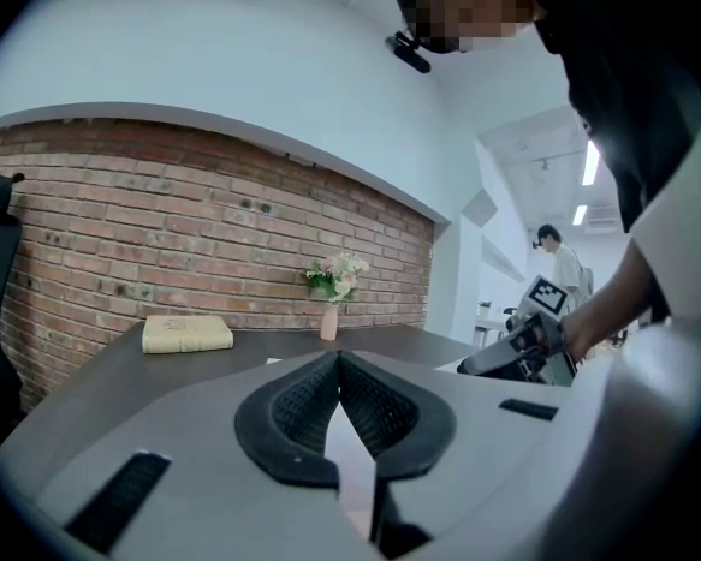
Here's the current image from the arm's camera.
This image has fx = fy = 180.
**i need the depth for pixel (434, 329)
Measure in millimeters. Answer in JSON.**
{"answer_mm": 1127}

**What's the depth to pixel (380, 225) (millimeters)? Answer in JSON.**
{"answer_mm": 901}

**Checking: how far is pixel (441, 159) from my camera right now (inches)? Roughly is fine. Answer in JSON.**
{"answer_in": 39}

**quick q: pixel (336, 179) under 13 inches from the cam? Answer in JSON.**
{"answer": false}

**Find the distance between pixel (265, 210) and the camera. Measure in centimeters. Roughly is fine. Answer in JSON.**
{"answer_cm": 58}

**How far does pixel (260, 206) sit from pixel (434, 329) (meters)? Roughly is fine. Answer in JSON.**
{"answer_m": 1.19}

